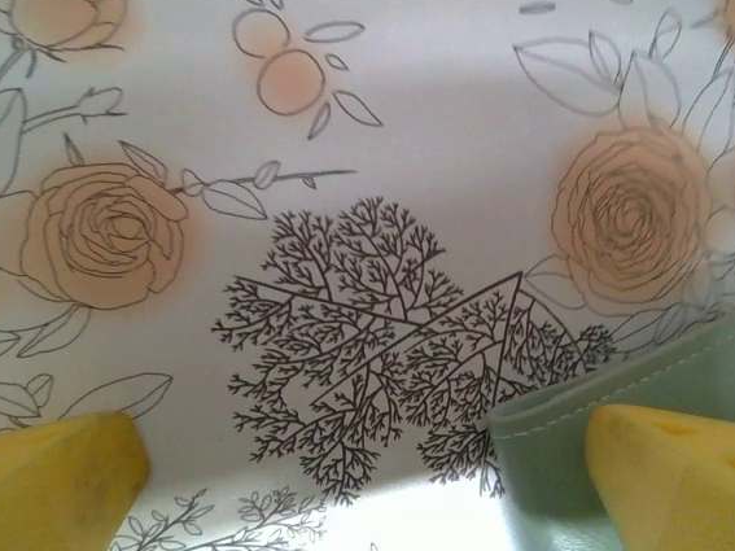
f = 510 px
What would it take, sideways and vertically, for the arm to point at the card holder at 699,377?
0.065 metres to the right; 0.004 metres up
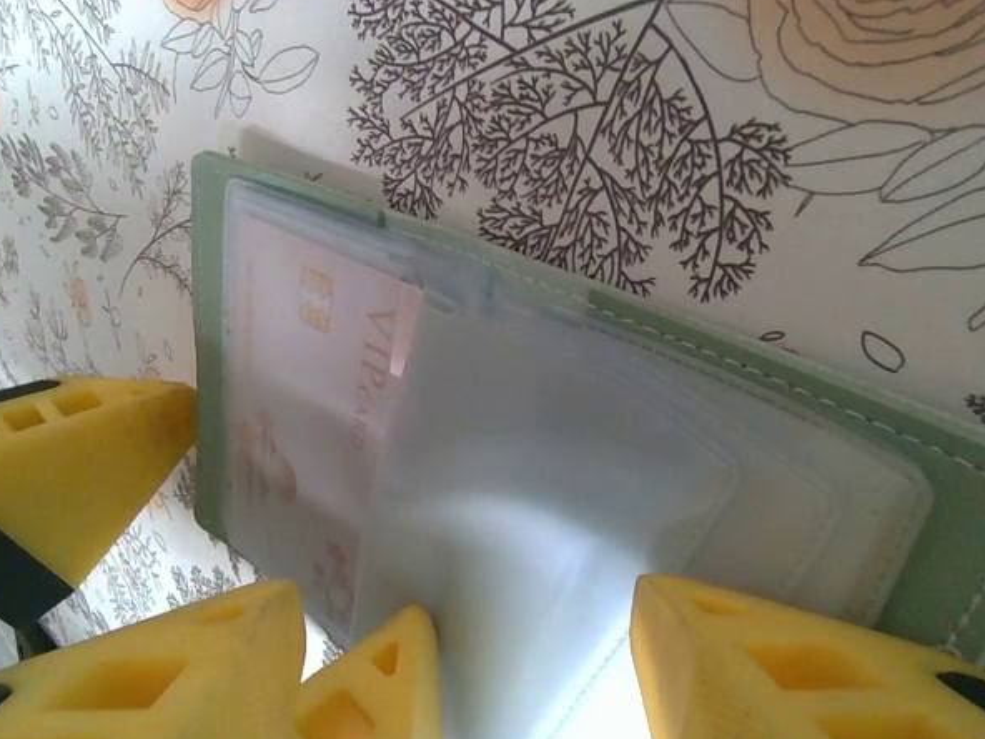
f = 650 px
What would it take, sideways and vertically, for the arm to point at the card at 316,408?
0.032 metres to the left; 0.003 metres up
